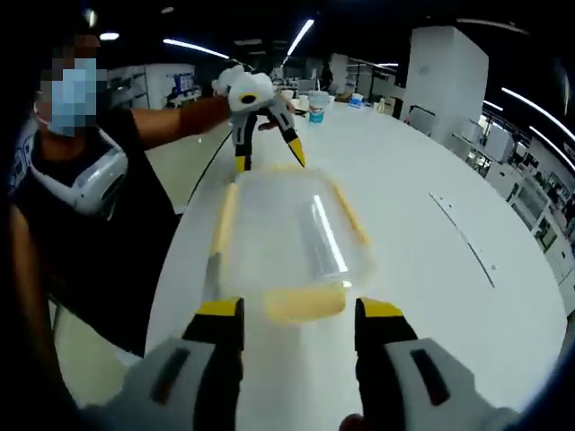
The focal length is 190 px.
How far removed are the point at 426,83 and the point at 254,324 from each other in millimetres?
3389

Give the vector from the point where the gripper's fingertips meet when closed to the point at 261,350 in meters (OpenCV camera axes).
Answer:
(-0.049, 0.085, 0.035)

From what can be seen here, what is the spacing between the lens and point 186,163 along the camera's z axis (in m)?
2.140

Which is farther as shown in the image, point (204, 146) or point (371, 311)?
point (204, 146)

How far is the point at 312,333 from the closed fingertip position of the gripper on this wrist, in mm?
89

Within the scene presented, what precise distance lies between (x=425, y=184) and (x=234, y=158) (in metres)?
0.547

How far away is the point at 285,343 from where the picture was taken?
17.0 centimetres

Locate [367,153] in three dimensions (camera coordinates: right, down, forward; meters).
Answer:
(0.232, -0.213, 0.568)

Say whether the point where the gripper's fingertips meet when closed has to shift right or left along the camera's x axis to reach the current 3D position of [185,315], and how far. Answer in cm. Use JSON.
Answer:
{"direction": "left", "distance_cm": 14.9}

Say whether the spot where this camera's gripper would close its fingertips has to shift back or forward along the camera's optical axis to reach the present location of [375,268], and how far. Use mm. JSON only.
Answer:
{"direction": "forward", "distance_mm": 119}

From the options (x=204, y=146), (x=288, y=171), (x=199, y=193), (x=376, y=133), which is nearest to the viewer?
(x=288, y=171)

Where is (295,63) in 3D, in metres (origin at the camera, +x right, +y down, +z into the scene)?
(-0.068, -4.734, 4.366)

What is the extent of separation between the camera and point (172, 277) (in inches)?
8.53

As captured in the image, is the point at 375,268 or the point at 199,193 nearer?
the point at 375,268

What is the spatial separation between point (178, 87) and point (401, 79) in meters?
5.678

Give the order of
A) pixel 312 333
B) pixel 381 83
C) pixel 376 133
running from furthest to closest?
pixel 381 83 → pixel 376 133 → pixel 312 333

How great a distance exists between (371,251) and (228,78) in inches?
13.93

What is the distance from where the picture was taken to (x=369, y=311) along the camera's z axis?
86 millimetres

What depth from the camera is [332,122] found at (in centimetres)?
85.9

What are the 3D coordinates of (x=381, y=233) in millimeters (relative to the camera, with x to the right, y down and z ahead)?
(142, 25, 298)

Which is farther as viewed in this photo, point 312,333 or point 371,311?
point 312,333

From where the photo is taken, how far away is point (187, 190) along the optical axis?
1687 mm

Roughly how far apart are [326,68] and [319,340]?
6499 millimetres

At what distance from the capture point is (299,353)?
16.2 centimetres

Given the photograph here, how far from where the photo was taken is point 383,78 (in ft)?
12.921

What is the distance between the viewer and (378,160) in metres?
0.531

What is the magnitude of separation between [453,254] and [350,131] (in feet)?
2.211
